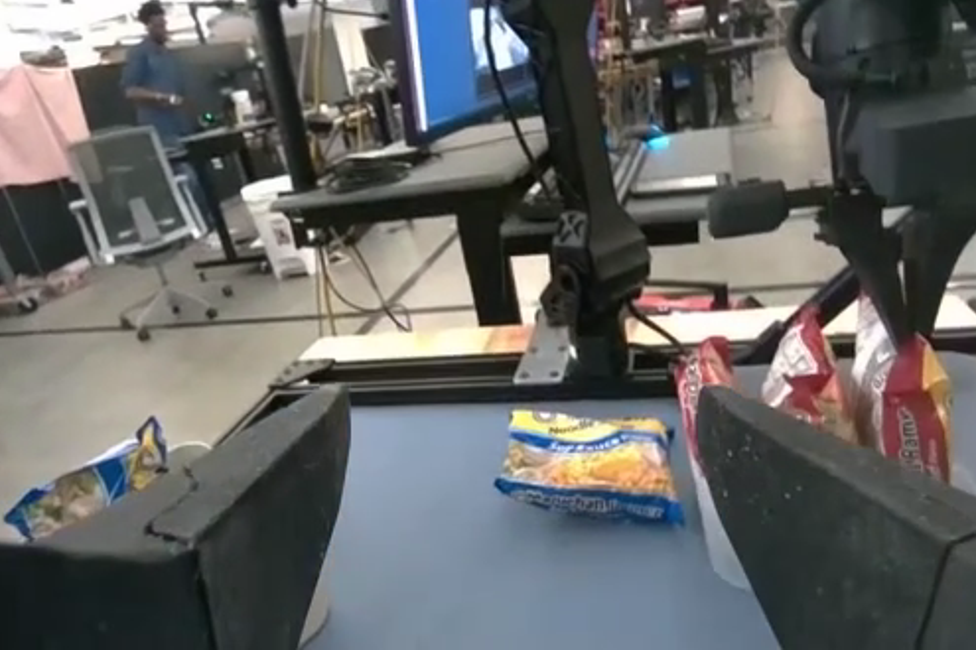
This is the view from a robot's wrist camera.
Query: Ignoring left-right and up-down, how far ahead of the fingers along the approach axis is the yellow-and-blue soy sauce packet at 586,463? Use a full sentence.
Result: Counting only the direction the gripper points, the yellow-and-blue soy sauce packet at 586,463 is ahead of the jaw tips by 12.0 inches.
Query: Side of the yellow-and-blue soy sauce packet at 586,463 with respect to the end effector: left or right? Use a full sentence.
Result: Horizontally, the yellow-and-blue soy sauce packet at 586,463 is offset from the gripper to the right.
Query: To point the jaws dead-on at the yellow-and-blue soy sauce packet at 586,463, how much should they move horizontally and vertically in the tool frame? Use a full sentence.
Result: In the end effector's frame, pointing the fingers straight at the yellow-and-blue soy sauce packet at 586,463 calls for a shift of 3.0 inches to the right and 8.6 inches down.
